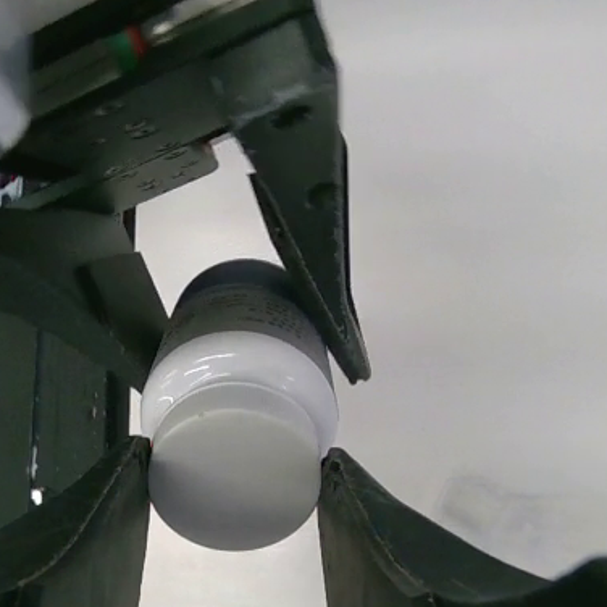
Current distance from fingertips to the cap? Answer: ~0.011 m
